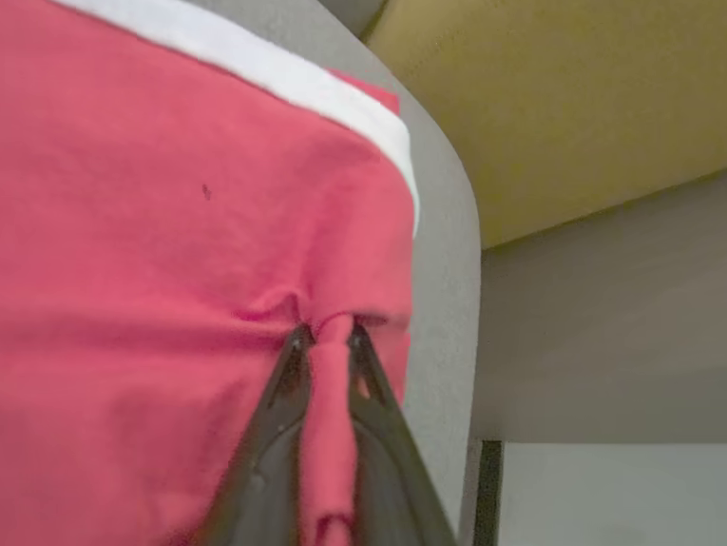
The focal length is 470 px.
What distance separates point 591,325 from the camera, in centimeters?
50.0 cm from the camera.
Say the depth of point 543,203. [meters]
About 0.536 m.
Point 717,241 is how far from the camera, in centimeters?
About 45.0 cm from the camera.
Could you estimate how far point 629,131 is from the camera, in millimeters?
That's 441 mm.
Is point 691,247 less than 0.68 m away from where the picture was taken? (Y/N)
Y
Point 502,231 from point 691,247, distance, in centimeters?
18.9 cm or so.
